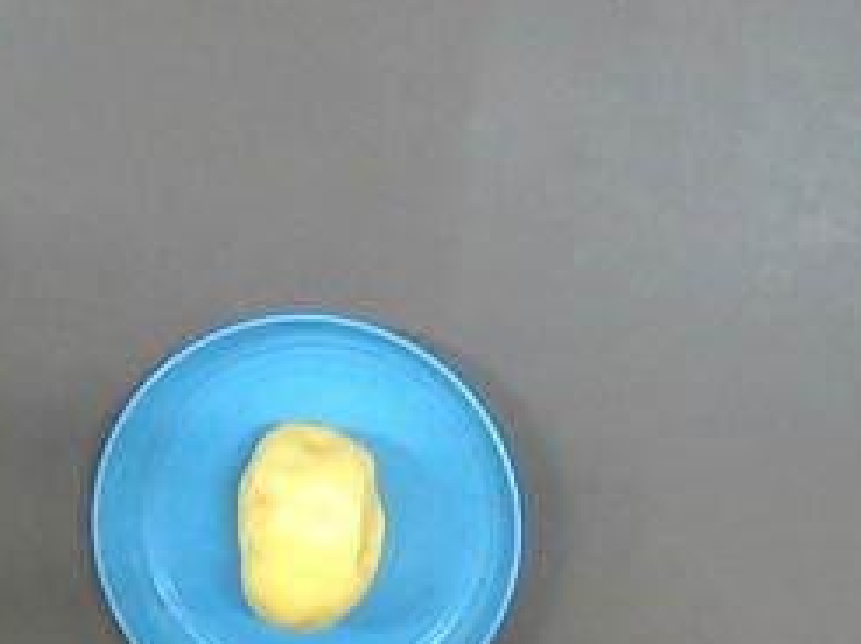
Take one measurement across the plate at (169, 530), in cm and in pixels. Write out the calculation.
Real size ≈ 19.8 cm
Edges: (92, 526), (519, 526)
Size in pixels = 519 - 92 = 427 px
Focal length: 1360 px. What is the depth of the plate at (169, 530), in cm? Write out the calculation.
Distance from the camera = focal length * real size / size in pixels = 1360 * 19.8 / 427 = 63.1 cm
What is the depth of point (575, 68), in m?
0.620
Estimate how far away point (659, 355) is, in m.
0.636
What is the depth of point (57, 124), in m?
0.624
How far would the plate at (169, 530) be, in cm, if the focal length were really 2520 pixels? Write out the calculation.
Distance from the camera = focal length * real size / size in pixels = 2520 * 19.8 / 427 = 116.9 cm
